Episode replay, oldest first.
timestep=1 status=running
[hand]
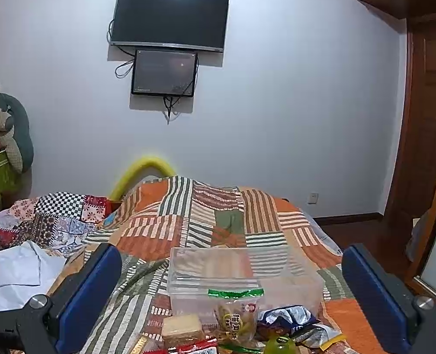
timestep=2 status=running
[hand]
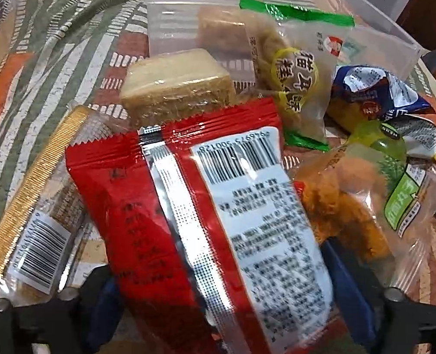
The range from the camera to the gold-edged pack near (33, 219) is 9.2 cm.
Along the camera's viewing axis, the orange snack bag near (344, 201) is 10.6 cm out.
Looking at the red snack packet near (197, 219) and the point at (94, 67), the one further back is the point at (94, 67).
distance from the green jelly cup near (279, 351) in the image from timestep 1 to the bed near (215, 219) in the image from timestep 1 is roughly 58.2 cm
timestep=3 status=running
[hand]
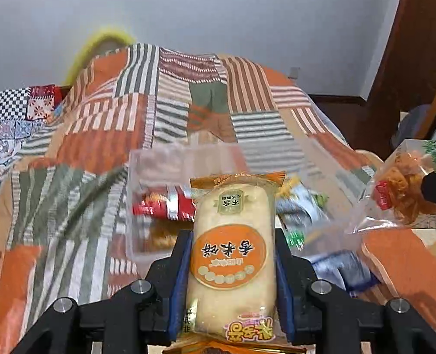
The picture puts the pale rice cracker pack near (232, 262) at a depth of 9.7 cm.
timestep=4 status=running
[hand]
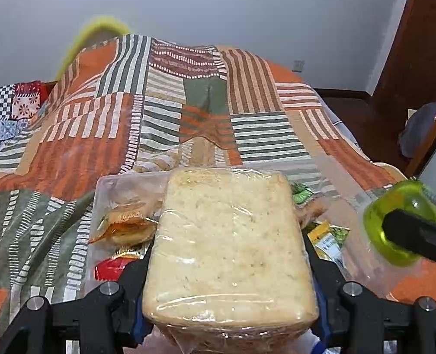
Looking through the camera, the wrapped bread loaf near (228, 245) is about 8.7 cm away.
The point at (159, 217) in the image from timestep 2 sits 8.0 cm from the camera.
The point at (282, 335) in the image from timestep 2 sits 7.6 cm from the camera.
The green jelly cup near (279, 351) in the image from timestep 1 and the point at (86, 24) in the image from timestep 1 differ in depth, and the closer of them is the green jelly cup near (279, 351) in the image from timestep 1.
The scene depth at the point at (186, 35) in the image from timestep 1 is 147.7 cm.
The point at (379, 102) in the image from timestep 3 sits 194.7 cm from the camera.
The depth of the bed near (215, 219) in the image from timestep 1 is 85.9 cm.
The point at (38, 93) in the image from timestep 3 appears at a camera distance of 75.6 cm.
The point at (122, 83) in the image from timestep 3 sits 56.9 cm from the camera.
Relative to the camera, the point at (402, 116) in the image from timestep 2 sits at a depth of 17.0 cm.
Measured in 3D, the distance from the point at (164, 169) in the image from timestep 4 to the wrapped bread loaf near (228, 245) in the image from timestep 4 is 28.9 cm.
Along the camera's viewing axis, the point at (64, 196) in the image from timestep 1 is 105.5 cm out.
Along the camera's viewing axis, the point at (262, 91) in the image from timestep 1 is 175.0 cm out.
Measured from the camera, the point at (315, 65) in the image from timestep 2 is 14.0 cm away.
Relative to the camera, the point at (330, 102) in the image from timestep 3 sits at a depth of 209.2 cm.
